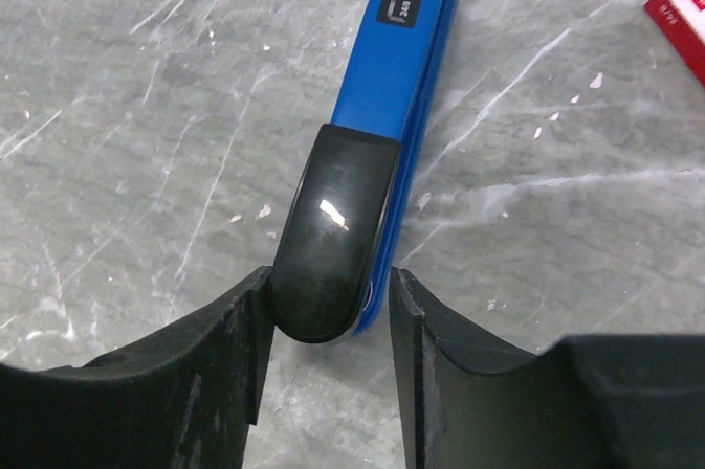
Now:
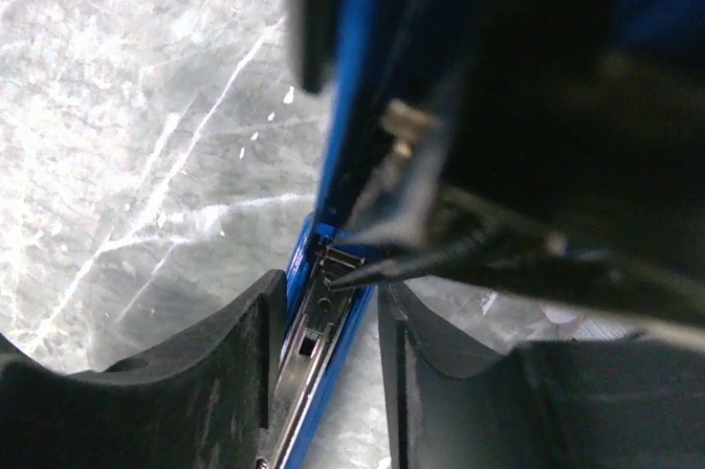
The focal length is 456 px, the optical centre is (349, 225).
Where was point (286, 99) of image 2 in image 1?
[593, 84]
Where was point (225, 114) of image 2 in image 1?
[521, 94]
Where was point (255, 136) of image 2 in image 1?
[554, 117]
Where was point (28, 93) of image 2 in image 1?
[258, 61]
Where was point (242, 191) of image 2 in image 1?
[534, 170]
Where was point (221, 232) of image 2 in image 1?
[504, 214]
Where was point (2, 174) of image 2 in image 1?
[192, 147]
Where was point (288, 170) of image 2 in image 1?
[591, 150]
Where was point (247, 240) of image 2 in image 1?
[536, 221]
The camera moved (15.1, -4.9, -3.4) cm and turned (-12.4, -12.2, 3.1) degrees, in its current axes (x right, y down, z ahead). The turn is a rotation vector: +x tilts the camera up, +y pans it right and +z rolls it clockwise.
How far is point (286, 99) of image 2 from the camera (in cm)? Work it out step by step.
In image 1: (593, 84)
Lens distortion: small
Without the rotation = (593, 84) rotated by (12.4, 12.2, -3.1) degrees = (762, -91)
Parallax in x = 762 - 286 = 476 px
Pixels from centre = 762 - 349 = 413 px
Depth = (focal length × move right - pixels from centre × move ahead) / parallax = (456 × 15.1 - 413 × (-3.4)) / 476 = (6885.6 - (-1404.2)) / 476 = 8289.8 / 476 = 17.4 cm
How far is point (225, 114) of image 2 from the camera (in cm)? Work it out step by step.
In image 1: (521, 94)
Lens distortion: small
Without the rotation = (521, 94) rotated by (12.4, 12.2, -3.1) degrees = (657, -61)
Parallax in x = 657 - 225 = 432 px
Pixels from centre = 657 - 349 = 308 px
Depth = (focal length × move right - pixels from centre × move ahead) / parallax = (456 × 15.1 - 308 × (-3.4)) / 432 = (6885.6 - (-1047.2)) / 432 = 7932.8 / 432 = 18.4 cm
